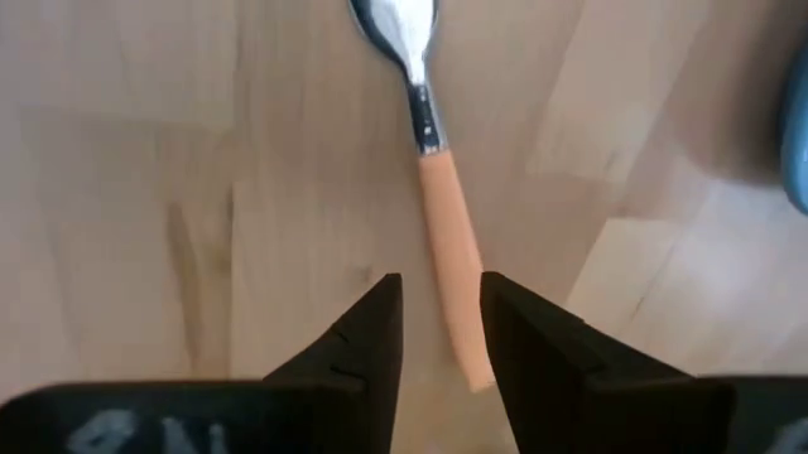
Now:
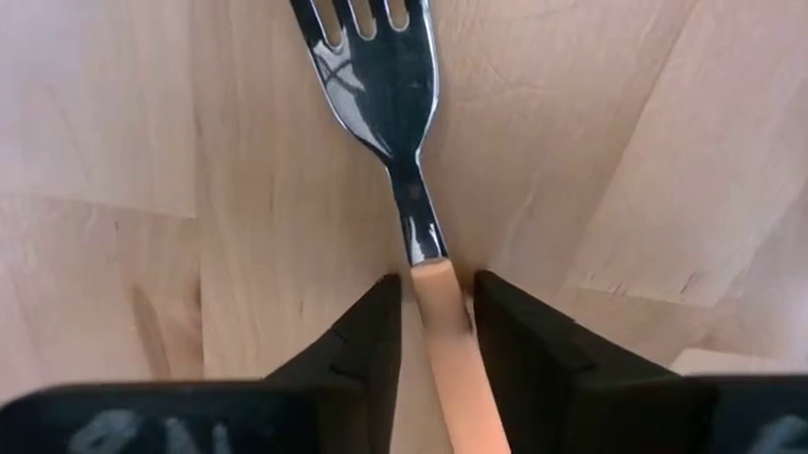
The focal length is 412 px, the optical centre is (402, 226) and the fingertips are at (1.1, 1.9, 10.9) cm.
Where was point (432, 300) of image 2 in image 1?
[435, 190]
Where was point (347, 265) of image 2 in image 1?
[362, 171]
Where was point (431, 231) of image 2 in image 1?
[436, 124]
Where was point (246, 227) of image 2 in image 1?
[278, 136]
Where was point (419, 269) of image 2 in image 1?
[426, 159]
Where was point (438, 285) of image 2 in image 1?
[441, 176]
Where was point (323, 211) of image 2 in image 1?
[344, 120]
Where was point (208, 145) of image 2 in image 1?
[249, 58]
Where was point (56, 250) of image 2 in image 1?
[96, 171]
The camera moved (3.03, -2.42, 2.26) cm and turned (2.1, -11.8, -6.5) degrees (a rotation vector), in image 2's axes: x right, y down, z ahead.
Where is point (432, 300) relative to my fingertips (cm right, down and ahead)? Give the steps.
Same point in image 1: (435, 190)
Lens distortion: small
Corrected for the turn = (435, 190) rotated by (-2.1, 11.8, 6.5) degrees = (526, 213)
Shift in x = 526 - 432 = 94 px
Pixels from centre = 526 - 402 = 124 px
Depth = (focal length * move right - pixels from centre * move ahead) / shift = (412 * 3.03 - 124 * 2.26) / 94 = (1248.36 - 280.24) / 94 = 968.12 / 94 = 10.3 cm
Right of the camera = (x - centre x) * depth / focal length = (432 - 402) * 10.3 / 412 = 0.8 cm
Down from the camera = (y - centre y) * depth / focal length = (300 - 226) * 10.3 / 412 = 1.9 cm
Offset = (right, down, depth) - fingertips = (0.8, 1.9, 10.3) - (1.1, 1.9, 10.9) = (-0.3, 0.0, -0.6) cm
Between the fingers? yes
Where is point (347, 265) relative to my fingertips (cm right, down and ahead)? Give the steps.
Same point in image 1: (362, 171)
Lens distortion: small
Corrected for the turn = (362, 171) rotated by (-2.1, 11.8, 6.5) degrees = (453, 187)
Shift in x = 453 - 347 = 106 px
Pixels from centre = 453 - 402 = 51 px
Depth = (focal length * move right - pixels from centre * move ahead) / shift = (412 * 3.03 - 51 * 2.26) / 106 = (1248.36 - 115.26) / 106 = 1133.1 / 106 = 10.7 cm
Right of the camera = (x - centre x) * depth / focal length = (347 - 402) * 10.7 / 412 = -1.4 cm
Down from the camera = (y - centre y) * depth / focal length = (265 - 226) * 10.7 / 412 = 1.0 cm
Offset = (right, down, depth) - fingertips = (-1.4, 1.0, 10.7) - (1.1, 1.9, 10.9) = (-2.5, -0.9, -0.2) cm
Between the fingers? maybe
